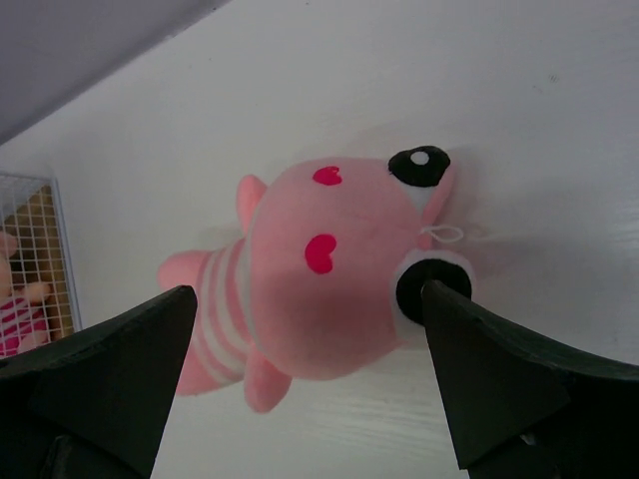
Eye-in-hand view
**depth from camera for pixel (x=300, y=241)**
Pixel (x=300, y=241) sits about 6.7 in away.

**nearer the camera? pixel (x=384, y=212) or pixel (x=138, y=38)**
The closer one is pixel (x=384, y=212).

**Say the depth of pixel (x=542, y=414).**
2.7 in from the camera.

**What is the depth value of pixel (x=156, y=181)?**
Roughly 14.3 in.

